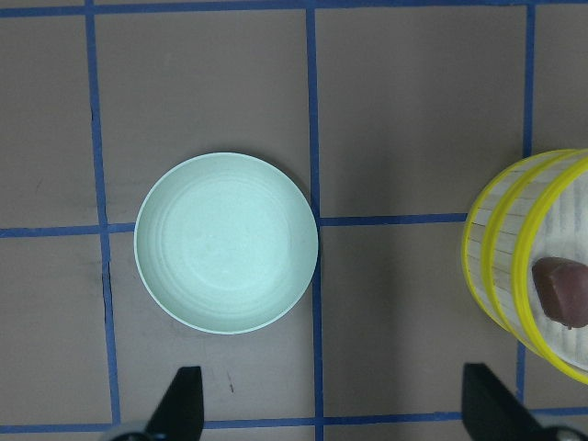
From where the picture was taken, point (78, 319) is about 49.8 cm away.
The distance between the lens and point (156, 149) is 48.1 cm.
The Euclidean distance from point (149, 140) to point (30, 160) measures 13.7 cm.
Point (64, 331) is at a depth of 49.9 cm.
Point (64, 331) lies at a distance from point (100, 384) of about 7.6 cm.
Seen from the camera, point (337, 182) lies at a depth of 48.6 cm.
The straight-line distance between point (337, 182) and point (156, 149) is 20.8 cm.
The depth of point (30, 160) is 48.0 cm.
